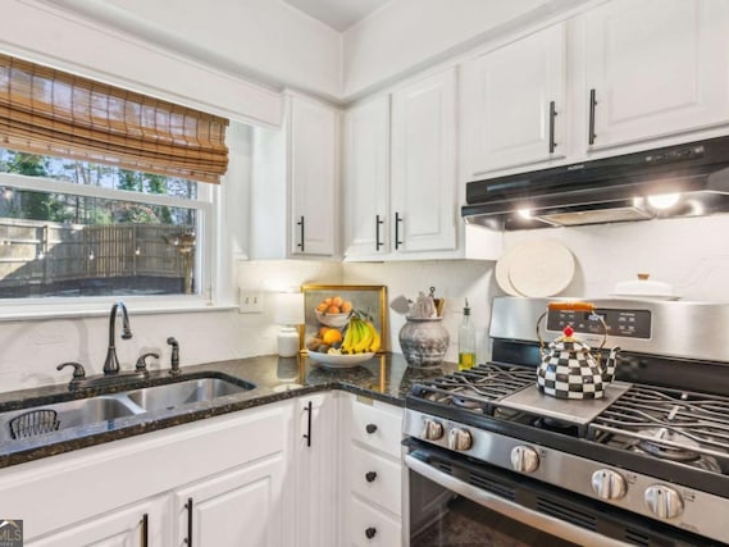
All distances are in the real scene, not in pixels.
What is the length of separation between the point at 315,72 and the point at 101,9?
2.89ft

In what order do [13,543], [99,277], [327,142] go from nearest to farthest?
1. [13,543]
2. [99,277]
3. [327,142]

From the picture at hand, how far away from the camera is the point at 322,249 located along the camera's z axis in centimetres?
208

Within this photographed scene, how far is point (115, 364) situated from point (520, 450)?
146 cm

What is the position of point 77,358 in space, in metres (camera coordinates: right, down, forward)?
(-1.10, 0.32, 1.60)

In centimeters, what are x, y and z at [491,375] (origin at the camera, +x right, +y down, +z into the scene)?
(44, 36, 151)

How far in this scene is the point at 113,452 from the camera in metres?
1.11

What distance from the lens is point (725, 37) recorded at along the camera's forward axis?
1.13 meters

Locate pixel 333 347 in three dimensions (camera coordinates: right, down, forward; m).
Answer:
(-0.15, 0.35, 2.01)

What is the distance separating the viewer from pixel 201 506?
1.28 metres

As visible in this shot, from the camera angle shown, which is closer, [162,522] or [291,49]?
[162,522]

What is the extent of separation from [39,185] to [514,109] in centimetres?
177

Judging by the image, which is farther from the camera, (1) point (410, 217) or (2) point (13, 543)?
(1) point (410, 217)

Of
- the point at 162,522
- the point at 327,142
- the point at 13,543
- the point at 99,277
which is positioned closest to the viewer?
the point at 13,543

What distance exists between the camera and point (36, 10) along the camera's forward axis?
1.34 metres

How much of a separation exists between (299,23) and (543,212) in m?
1.38

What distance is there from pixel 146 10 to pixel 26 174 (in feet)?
2.45

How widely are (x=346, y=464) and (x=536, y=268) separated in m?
1.06

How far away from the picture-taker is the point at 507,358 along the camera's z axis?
1.72 metres

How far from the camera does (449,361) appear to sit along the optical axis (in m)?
2.02

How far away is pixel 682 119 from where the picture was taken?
3.91 feet

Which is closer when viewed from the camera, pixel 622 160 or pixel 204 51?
pixel 622 160

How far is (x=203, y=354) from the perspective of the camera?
6.39 ft
